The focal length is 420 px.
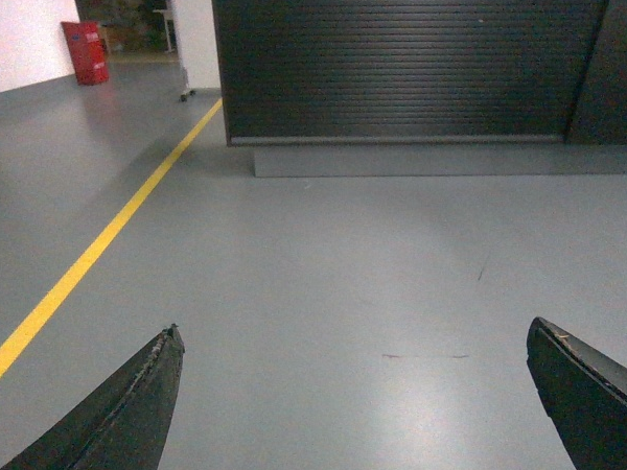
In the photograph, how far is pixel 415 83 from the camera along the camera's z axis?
1.514m

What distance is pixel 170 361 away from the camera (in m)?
0.092

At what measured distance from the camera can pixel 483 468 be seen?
0.638 meters

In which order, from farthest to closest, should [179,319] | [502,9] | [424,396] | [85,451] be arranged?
[502,9] > [179,319] > [424,396] > [85,451]

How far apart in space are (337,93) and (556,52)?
2.516 feet

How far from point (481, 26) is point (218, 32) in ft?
2.894

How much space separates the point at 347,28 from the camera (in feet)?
4.711

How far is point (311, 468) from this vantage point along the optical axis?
0.641 meters

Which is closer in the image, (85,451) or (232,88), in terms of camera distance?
(85,451)

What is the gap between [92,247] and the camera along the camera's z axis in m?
1.248

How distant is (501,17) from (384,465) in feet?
4.691

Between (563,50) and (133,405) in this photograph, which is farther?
(563,50)

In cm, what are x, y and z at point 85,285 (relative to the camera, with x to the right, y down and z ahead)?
(-58.3, 13.0, 106.9)

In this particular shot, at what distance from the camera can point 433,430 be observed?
69.8cm

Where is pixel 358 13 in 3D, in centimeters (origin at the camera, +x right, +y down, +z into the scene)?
(15.0, -73.5, 141.4)

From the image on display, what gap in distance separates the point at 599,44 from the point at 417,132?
0.651 meters

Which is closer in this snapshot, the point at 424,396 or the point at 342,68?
the point at 424,396

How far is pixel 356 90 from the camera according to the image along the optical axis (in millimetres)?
1523

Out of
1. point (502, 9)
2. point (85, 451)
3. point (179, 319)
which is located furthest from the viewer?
point (502, 9)

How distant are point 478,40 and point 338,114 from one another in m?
0.532

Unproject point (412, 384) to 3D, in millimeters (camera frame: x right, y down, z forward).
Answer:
(186, 284, 783)

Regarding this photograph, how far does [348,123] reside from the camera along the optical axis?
1.576 m

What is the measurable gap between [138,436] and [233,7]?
1567 mm
